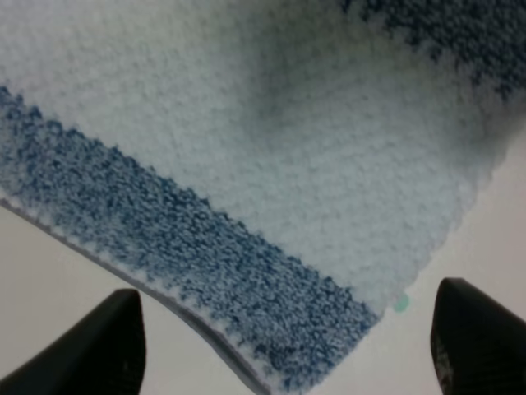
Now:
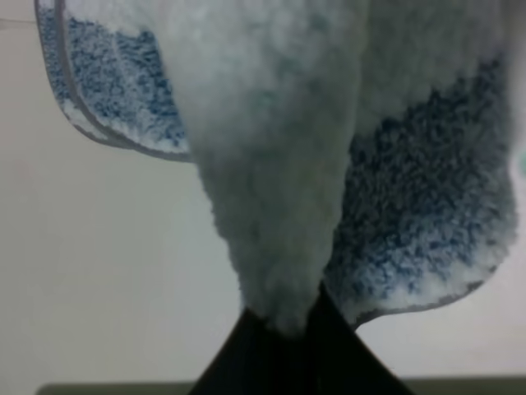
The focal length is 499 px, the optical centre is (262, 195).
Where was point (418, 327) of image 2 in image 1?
out of view
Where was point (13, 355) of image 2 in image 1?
out of view
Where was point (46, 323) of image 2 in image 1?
out of view
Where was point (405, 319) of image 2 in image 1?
out of view
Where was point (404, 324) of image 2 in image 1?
out of view
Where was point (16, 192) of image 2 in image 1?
out of view
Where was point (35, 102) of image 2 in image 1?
out of view
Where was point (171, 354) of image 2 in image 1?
out of view
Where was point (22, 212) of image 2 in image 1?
out of view
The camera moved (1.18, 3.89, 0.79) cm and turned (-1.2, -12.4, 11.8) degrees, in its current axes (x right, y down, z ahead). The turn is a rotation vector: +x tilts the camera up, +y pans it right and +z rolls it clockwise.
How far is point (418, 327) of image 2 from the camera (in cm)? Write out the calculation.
Same point in image 1: out of view, so can't triangulate
Depth ~ 22.0 cm
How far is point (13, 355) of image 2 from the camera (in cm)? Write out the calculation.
Same point in image 1: out of view, so can't triangulate
Depth ~ 33.3 cm
